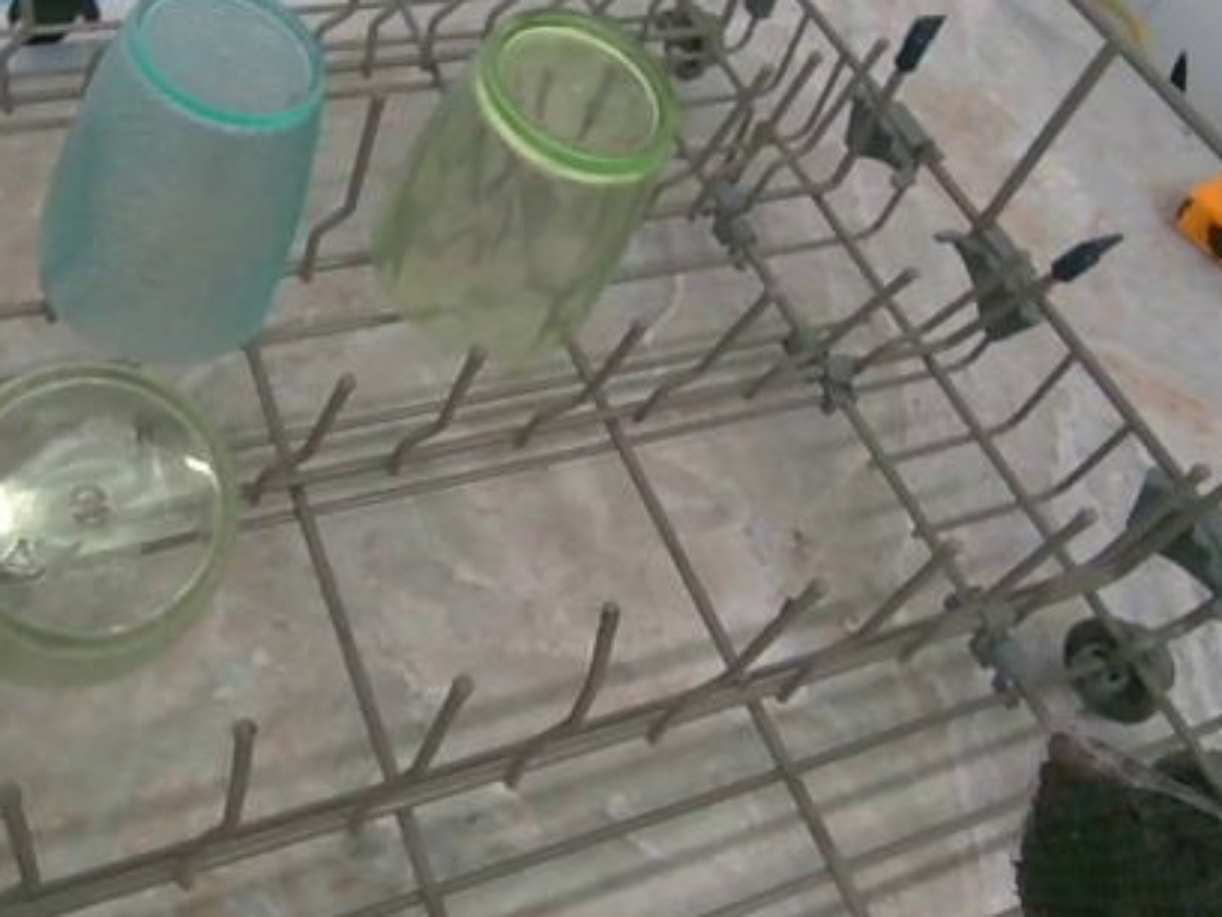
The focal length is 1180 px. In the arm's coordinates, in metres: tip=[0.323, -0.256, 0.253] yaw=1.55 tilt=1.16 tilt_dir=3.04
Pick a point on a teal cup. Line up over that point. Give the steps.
Teal cup: pixel (187, 163)
Spot straight below the gripper: below the picture
Gap right in the picture ~ -0.050 m
Gap up in the picture ~ 0.205 m
Picture right, in the arm's axes = (cos(yaw), sin(yaw)) = (cos(1.55), sin(1.55)) = (0.021, 1.000)
Picture up, in the arm's axes = (-sin(yaw), cos(yaw)) = (-1.000, 0.021)
Move = gap right * picture right + gap up * picture up = -0.050 * (0.021, 1.000) + 0.205 * (-1.000, 0.021) = (-0.206, -0.046) m
Goal = tip + move = (0.323, -0.256) + (-0.206, -0.046) = (0.117, -0.302) m
Distance to move = sqrt((-0.206)**2 + (-0.046)**2) = 0.211 m
Lined up to begin with (within 0.02 m)? 0.211 >= 0.02, so no
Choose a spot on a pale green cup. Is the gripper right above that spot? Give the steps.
Pale green cup: pixel (528, 175)
Spot straight below the gripper: below the picture
Gap right in the picture ~ 0.042 m
Gap up in the picture ~ 0.225 m
Picture right, in the arm's axes = (cos(yaw), sin(yaw)) = (cos(1.55), sin(1.55)) = (0.021, 1.000)
Picture up, in the arm's axes = (-sin(yaw), cos(yaw)) = (-1.000, 0.021)
Move = gap right * picture right + gap up * picture up = 0.042 * (0.021, 1.000) + 0.225 * (-1.000, 0.021) = (-0.224, 0.047) m
Goal = tip + move = (0.323, -0.256) + (-0.224, 0.047) = (0.099, -0.209) m
Distance to move = sqrt((-0.224)**2 + 0.047**2) = 0.229 m
Lined up (within 0.02 m)? 0.229 >= 0.02, so no
